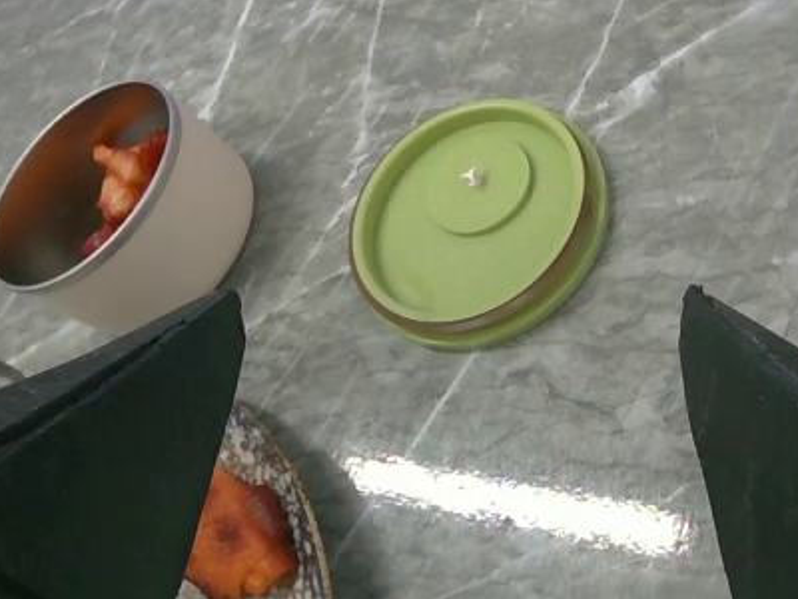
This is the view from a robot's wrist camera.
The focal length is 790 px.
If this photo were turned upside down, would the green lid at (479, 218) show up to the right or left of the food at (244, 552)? Left.
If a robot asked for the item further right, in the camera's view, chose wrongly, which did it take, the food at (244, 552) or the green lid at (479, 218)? The food.
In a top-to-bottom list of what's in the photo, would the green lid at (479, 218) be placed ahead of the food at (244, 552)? Yes.
